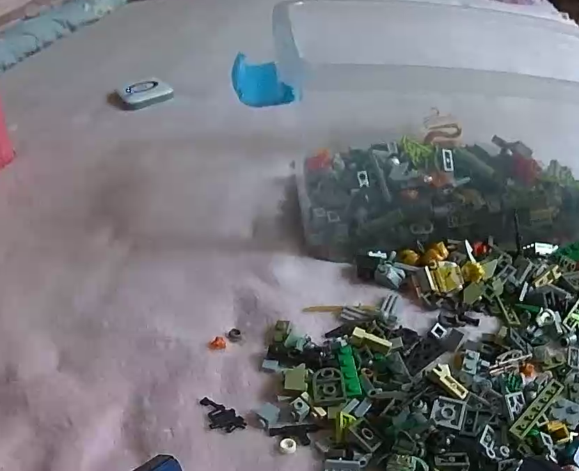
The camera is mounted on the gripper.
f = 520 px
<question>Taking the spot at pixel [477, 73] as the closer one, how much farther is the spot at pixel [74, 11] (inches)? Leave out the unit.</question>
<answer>38.1</answer>
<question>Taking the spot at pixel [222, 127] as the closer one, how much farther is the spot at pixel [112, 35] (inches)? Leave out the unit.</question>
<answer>20.2</answer>
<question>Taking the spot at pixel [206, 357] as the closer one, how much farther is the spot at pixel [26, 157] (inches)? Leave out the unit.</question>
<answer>9.6</answer>
